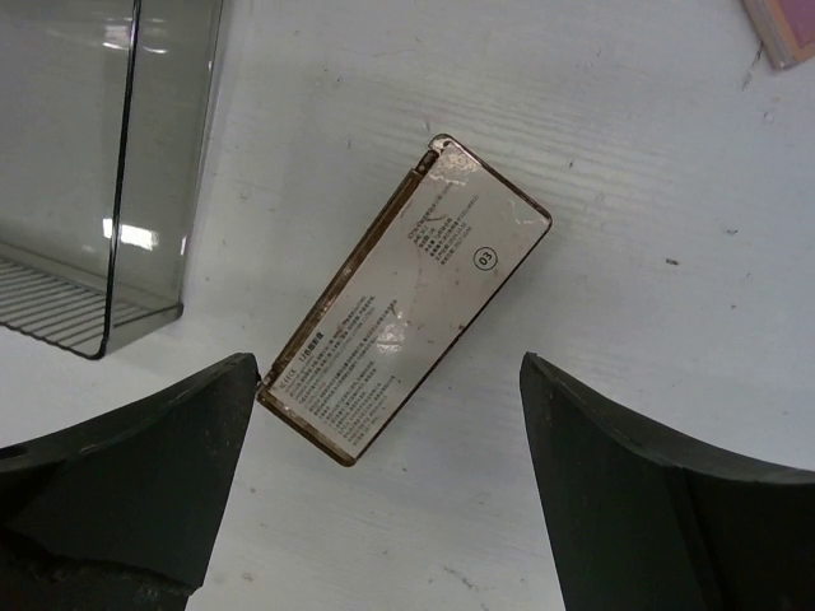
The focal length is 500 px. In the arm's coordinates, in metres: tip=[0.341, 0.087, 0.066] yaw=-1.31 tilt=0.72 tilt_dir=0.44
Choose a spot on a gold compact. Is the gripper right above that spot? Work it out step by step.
Gold compact: at (408, 299)
Where the gripper would land: (407, 337)
Error right in the image ≈ 0.001 m
Error up in the image ≈ 0.014 m
Image right, in the arm's axes = (cos(yaw), sin(yaw)) = (cos(-1.31), sin(-1.31)) = (0.258, -0.966)
Image up, in the arm's axes = (-sin(yaw), cos(yaw)) = (0.966, 0.258)
Move = error right × image right + error up × image up = 0.001 × (0.258, -0.966) + 0.014 × (0.966, 0.258) = (0.014, 0.003) m
Target = tip + move = (0.341, 0.087) + (0.014, 0.003) = (0.355, 0.090) m
Distance to move = √(0.014² + 0.003²) = 0.014 m
Lined up (within 0.02 m)? 0.014 < 0.02, so yes
